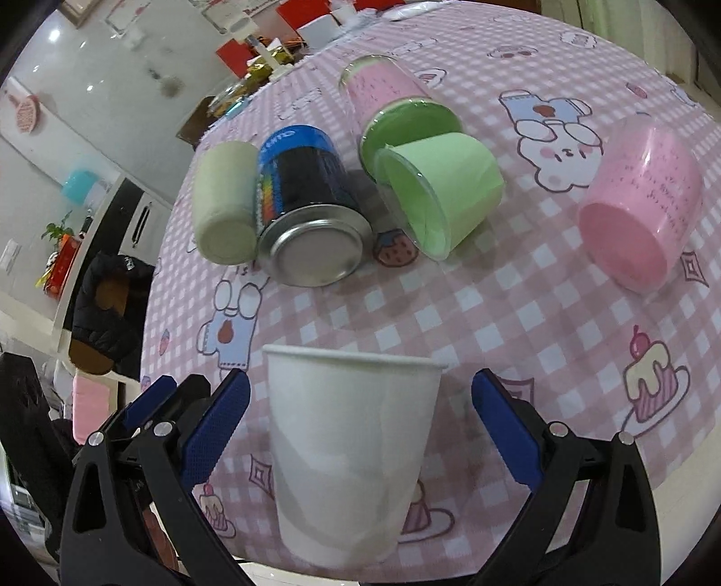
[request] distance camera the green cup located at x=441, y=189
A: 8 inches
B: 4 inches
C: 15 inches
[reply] B
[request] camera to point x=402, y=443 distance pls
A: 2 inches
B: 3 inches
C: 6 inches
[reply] B
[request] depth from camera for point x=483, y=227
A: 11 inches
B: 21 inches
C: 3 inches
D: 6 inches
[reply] D
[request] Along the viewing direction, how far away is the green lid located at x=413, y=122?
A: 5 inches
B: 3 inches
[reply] A
